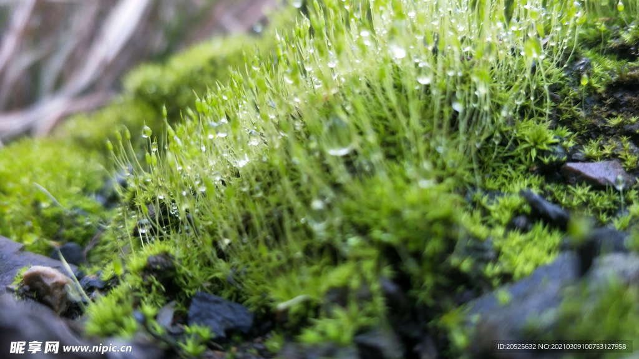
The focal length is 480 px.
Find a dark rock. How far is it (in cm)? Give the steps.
Location: (520, 304)
Endpoints: (467, 349), (577, 261)
Apparent size = √((577 − 467)² + (349 − 261)²) = 141 px
Real size ≈ 1.4 cm
Distance = focal length × real size / apparent size = 480 × 1.4 / 141 = 4.8 cm
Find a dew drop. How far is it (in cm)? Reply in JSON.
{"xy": [337, 137], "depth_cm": 5.8}
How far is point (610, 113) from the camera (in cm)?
6.7
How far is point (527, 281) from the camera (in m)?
0.049
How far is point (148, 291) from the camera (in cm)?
5.9
